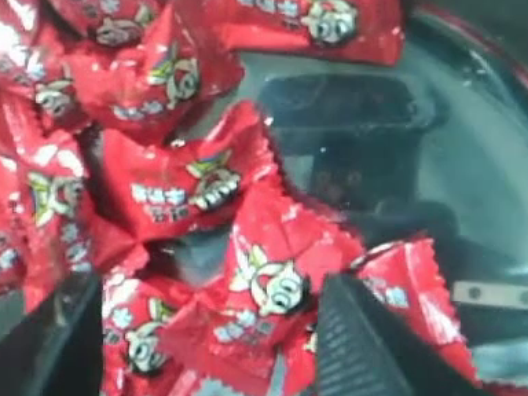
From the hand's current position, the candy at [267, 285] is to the right.
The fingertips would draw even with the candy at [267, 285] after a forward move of 18 mm.
